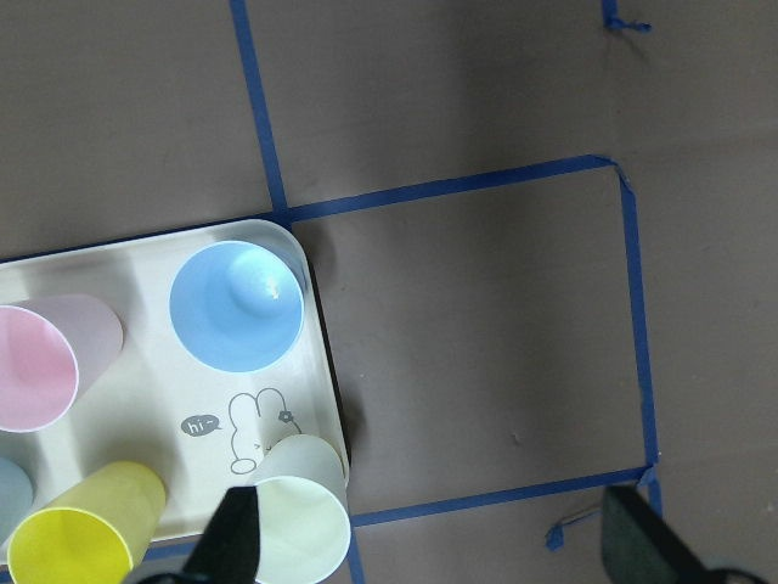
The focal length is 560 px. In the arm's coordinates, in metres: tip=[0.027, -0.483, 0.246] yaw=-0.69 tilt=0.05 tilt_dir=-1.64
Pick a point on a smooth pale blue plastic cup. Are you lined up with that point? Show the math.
Smooth pale blue plastic cup: pixel (236, 297)
Spot straight below the gripper: (401, 322)
Gap right in the picture ≈ -0.114 m
Gap up in the picture ≈ 0.021 m
Picture right, in the arm's axes = (cos(yaw), sin(yaw)) = (cos(-0.69), sin(-0.69)) = (0.771, -0.637)
Picture up, in the arm's axes = (-sin(yaw), cos(yaw)) = (0.637, 0.771)
Move = gap right × picture right + gap up × picture up = -0.114 × (0.771, -0.637) + 0.021 × (0.637, 0.771) = (-0.075, 0.089) m
Target = tip + move = (0.027, -0.483) + (-0.075, 0.089) = (-0.048, -0.394) m
Distance to move = √((-0.075)² + 0.089²) = 0.116 m
Lined up (within 0.02 m)? 0.116 ≥ 0.02, so no
